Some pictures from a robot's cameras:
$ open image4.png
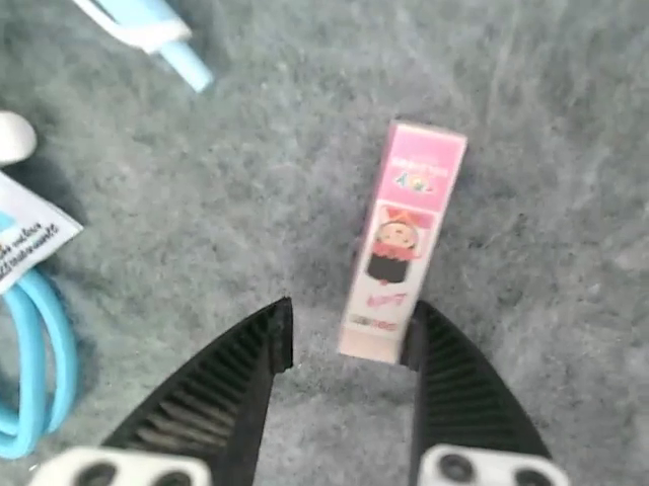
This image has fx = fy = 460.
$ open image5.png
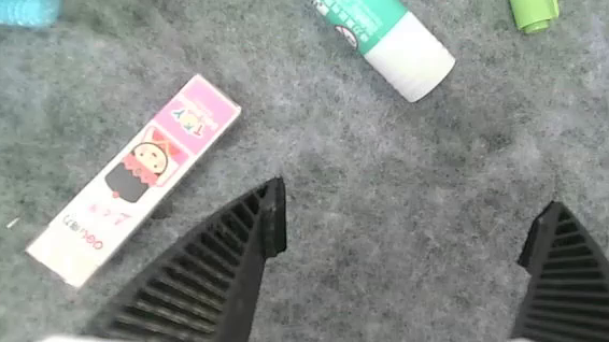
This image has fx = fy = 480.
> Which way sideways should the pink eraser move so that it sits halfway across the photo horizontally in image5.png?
right
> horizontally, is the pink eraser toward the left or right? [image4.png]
right
